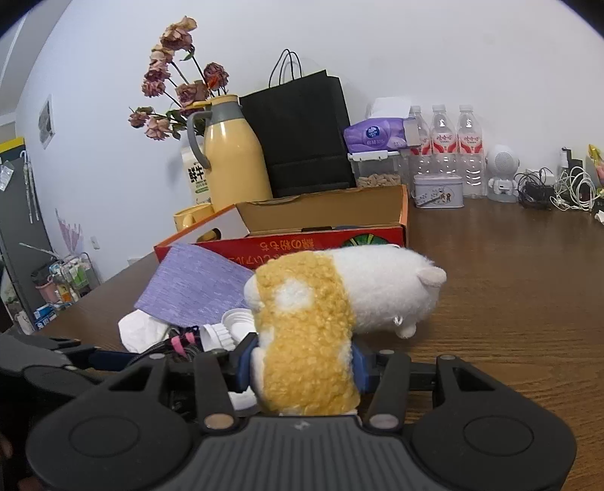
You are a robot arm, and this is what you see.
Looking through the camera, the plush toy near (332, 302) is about 123 mm away.
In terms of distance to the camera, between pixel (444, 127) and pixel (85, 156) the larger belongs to pixel (85, 156).
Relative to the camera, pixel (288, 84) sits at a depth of 541 mm.
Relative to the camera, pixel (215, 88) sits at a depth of 501 mm.
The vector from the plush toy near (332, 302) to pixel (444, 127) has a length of 616 mm.
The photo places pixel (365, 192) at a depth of 448 mm.
